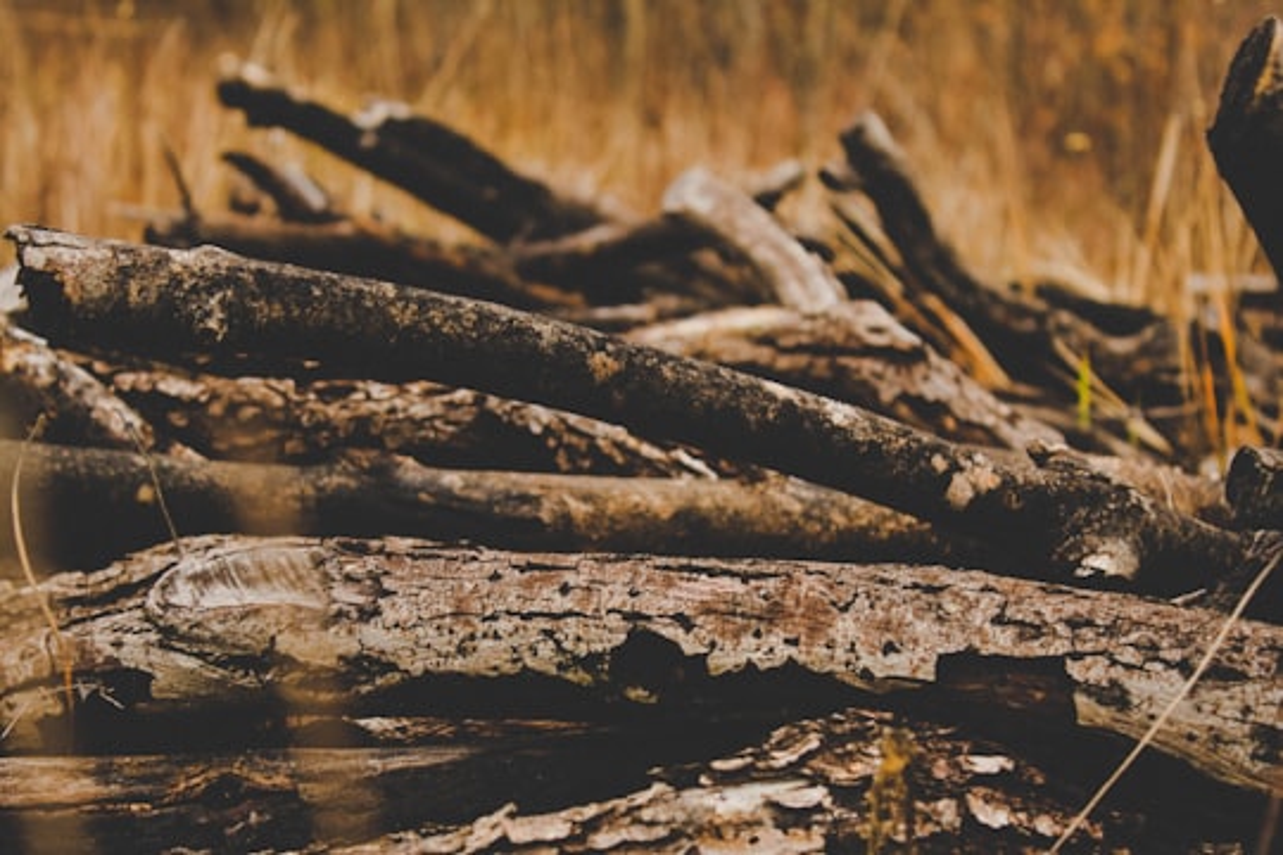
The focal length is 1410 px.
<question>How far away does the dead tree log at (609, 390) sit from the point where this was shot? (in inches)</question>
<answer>50.8</answer>
